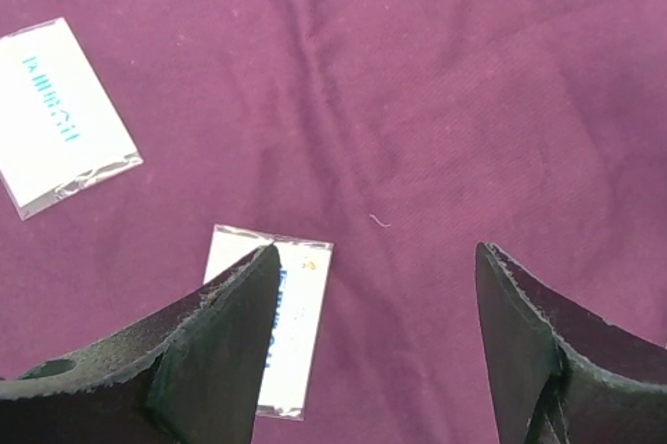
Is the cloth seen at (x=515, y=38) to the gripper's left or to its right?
right
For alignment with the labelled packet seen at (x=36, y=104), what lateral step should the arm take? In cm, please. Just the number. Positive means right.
-14.3
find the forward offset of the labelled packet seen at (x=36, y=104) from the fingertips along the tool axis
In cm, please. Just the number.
8.4
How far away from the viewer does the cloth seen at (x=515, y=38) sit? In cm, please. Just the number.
27.8
